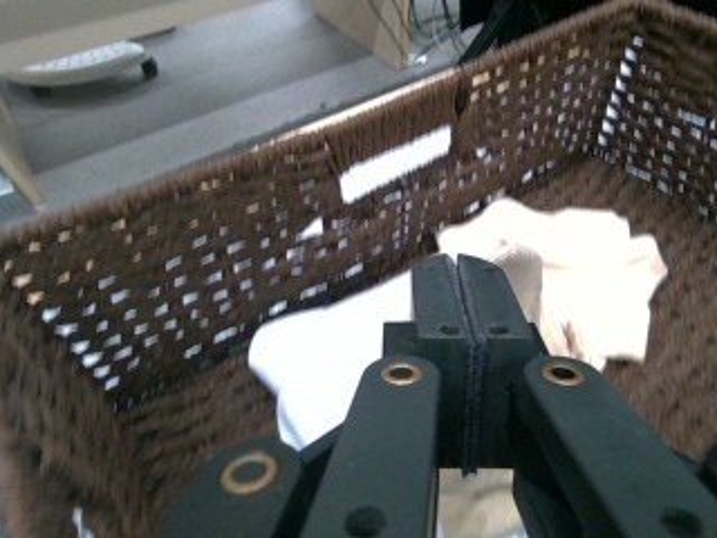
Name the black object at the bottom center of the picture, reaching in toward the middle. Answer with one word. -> gripper
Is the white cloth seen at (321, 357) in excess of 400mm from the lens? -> No
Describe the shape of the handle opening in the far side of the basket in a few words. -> a long, narrow rectangle
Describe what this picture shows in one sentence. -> A black robot gripper reaches into a brown woven basket holding white and pale peach cloth items, with a gray floor visible beyond it.
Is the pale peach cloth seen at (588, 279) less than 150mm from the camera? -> No
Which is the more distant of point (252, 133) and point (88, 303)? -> Point (252, 133)
